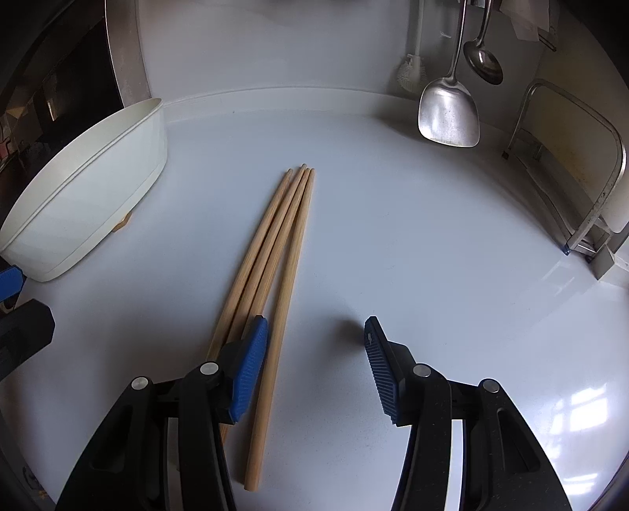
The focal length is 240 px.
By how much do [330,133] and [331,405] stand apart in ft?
0.937

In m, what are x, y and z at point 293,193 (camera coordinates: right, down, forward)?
(-0.018, -0.059, 0.186)

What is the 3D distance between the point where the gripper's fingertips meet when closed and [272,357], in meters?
0.028

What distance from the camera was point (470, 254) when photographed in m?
0.159

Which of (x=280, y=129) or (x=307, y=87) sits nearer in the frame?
(x=280, y=129)

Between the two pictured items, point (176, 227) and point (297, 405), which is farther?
point (176, 227)

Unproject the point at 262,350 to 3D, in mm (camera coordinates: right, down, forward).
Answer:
(-25, 40, 109)

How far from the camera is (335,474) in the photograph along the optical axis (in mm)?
83

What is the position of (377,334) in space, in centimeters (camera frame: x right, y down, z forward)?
(2.7, 2.9, 10.0)

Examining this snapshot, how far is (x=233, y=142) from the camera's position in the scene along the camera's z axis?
0.256 m

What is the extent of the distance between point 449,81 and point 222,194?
30.9 cm

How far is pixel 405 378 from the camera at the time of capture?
72mm

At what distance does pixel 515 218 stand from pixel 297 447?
0.279 metres

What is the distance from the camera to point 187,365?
0.112 m

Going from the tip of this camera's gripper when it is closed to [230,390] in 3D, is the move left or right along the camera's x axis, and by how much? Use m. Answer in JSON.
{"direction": "left", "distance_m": 0.029}

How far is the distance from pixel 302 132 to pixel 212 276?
220 mm

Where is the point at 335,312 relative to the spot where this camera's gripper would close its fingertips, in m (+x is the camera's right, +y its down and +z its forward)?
(0.010, -0.012, 0.004)

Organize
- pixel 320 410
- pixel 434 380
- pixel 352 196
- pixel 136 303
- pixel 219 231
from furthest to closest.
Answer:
pixel 352 196 → pixel 219 231 → pixel 136 303 → pixel 320 410 → pixel 434 380

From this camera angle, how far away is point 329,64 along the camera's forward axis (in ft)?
0.878

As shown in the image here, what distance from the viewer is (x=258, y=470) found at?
0.265ft

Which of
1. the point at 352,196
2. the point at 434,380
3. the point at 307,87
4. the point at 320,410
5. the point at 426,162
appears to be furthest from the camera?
the point at 307,87

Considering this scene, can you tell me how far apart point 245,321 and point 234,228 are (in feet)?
0.250

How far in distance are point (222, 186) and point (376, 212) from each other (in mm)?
138

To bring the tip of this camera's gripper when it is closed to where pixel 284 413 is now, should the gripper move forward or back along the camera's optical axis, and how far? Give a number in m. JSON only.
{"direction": "back", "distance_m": 0.028}

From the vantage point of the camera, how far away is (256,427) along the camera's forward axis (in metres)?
0.093

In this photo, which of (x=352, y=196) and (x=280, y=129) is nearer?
(x=352, y=196)

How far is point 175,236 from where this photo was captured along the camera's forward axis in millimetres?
166
